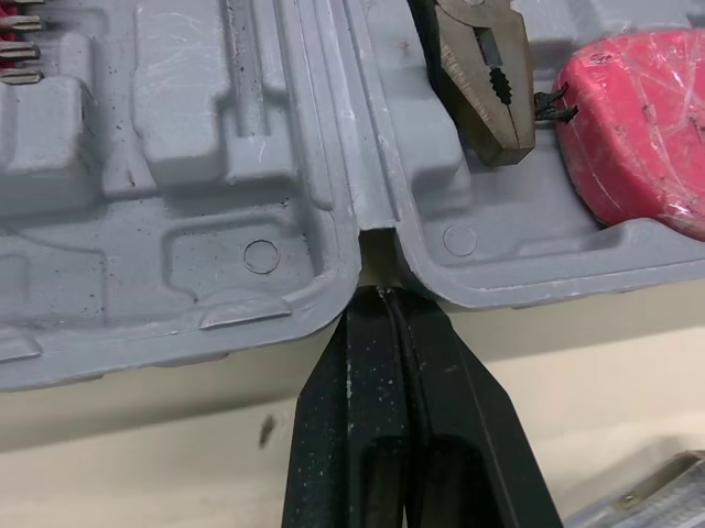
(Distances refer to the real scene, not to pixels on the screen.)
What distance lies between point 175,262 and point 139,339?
26mm

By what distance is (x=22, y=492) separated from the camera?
8.5 centimetres

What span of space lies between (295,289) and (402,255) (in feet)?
0.071

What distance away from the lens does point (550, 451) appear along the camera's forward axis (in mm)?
98

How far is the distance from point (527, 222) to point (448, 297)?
0.042 metres

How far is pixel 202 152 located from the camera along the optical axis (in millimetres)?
88

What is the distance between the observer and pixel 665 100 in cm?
10.1

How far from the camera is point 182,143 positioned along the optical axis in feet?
0.286

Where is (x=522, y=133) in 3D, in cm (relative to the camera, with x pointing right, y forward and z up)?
(3.8, 9.7, 3.0)

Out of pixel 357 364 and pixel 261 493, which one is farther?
pixel 261 493

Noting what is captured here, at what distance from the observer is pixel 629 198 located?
9.7 centimetres

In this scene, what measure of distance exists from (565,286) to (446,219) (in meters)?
0.032

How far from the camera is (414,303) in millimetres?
86

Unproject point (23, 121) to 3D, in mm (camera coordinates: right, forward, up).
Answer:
(-65, 84, 29)

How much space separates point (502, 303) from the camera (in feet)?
0.266

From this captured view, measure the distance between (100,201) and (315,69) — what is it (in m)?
0.055

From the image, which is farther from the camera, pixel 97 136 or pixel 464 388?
pixel 97 136

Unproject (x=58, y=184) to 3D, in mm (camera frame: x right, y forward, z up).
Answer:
(-59, 85, 16)

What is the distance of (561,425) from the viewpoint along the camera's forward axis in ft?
0.329

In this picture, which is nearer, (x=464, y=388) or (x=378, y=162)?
(x=464, y=388)

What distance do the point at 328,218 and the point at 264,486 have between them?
5.8 centimetres
